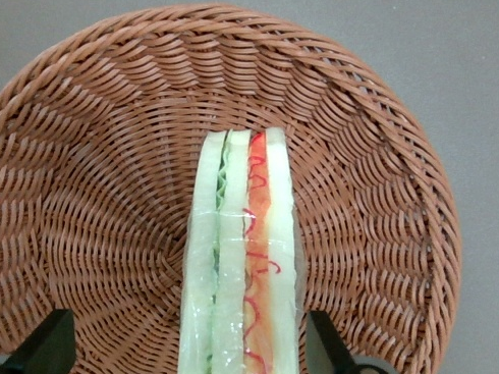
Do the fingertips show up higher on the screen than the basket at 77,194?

No.

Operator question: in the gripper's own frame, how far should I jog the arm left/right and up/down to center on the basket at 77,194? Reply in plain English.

To center the basket at 77,194 on the tool axis, the gripper moves 8.3 centimetres left and 3.3 centimetres up.

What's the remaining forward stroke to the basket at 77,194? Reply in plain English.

The along-axis distance from the fingertips to the basket at 77,194 works out to 10.5 centimetres.

